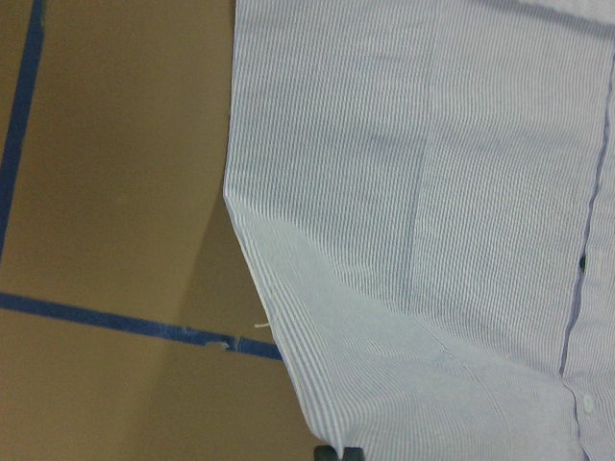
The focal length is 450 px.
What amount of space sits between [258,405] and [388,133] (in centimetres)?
20.4

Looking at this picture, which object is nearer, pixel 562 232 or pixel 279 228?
pixel 279 228

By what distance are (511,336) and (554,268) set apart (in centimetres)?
6.0

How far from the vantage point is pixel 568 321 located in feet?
1.10

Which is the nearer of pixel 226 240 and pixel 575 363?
pixel 226 240

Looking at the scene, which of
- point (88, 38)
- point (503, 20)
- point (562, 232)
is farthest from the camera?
point (562, 232)

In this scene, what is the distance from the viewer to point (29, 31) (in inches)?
10.54

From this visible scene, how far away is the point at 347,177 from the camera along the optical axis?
30.0 cm

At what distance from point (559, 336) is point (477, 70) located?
205 millimetres

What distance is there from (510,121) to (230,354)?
9.90 inches

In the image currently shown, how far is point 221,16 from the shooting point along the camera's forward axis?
283 millimetres

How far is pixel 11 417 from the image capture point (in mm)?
275

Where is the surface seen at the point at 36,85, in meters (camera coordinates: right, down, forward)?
(-0.165, -0.089, 0.270)

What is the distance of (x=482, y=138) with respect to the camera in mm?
312

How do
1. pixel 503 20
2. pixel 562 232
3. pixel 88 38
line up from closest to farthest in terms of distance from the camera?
1. pixel 88 38
2. pixel 503 20
3. pixel 562 232

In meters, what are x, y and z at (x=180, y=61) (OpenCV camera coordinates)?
(-0.081, -0.108, 0.282)

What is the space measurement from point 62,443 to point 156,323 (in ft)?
0.31

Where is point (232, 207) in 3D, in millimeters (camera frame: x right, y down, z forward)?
(-49, -16, 290)

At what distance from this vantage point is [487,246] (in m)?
0.32

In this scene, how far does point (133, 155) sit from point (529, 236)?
11.00 inches

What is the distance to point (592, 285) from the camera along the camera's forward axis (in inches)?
13.24

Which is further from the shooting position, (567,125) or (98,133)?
(567,125)

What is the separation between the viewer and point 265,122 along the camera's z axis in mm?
291
